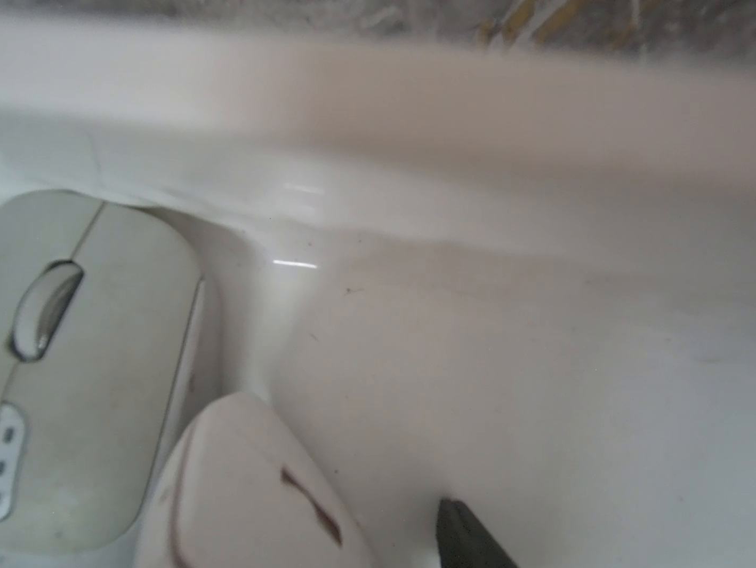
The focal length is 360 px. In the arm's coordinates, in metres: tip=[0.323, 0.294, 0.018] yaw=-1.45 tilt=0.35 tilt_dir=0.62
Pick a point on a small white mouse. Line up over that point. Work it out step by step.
Small white mouse: pixel (58, 375)
Spot straight below the gripper: (350, 507)
Error right in the image ~ -0.052 m
Error up in the image ~ 0.043 m
Image right, in the arm's axes = (cos(yaw), sin(yaw)) = (cos(-1.45), sin(-1.45)) = (0.121, -0.993)
Image up, in the arm's axes = (-sin(yaw), cos(yaw)) = (0.993, 0.121)
Move = error right * image right + error up * image up = -0.052 * (0.121, -0.993) + 0.043 * (0.993, 0.121) = (0.036, 0.057) m
New position = tip + move = (0.323, 0.294) + (0.036, 0.057) = (0.359, 0.351) m
Distance to move = sqrt(0.036**2 + 0.057**2) = 0.067 m
Lined up before the move (within 0.02 m)? 0.067 >= 0.02, so no
